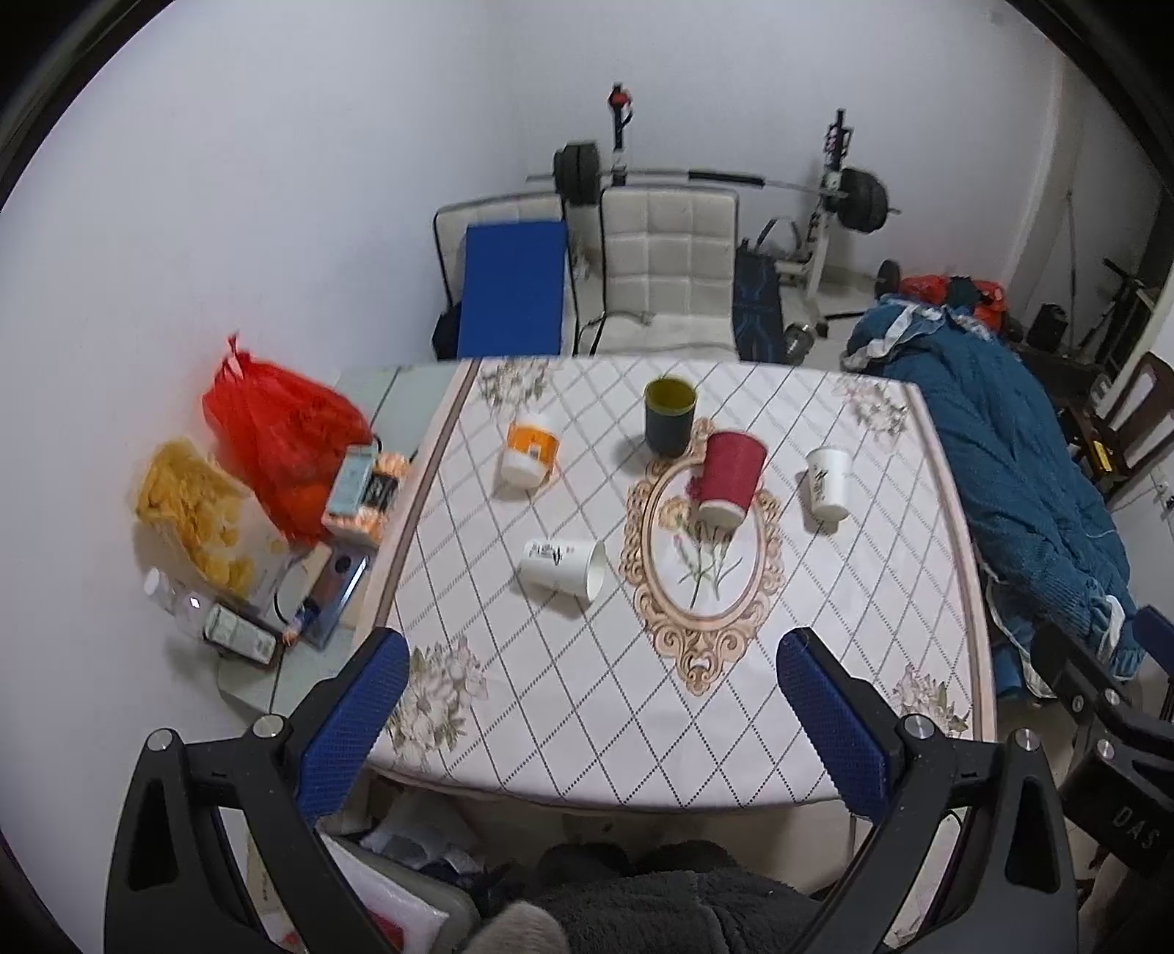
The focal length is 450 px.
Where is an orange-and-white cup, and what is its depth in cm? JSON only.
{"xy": [532, 442], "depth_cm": 59.2}
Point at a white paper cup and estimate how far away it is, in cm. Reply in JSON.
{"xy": [572, 568], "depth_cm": 49.5}
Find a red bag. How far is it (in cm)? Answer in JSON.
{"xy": [287, 432], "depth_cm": 54.7}
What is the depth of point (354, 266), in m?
0.807
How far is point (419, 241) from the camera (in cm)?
104.9
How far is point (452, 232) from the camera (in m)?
1.120
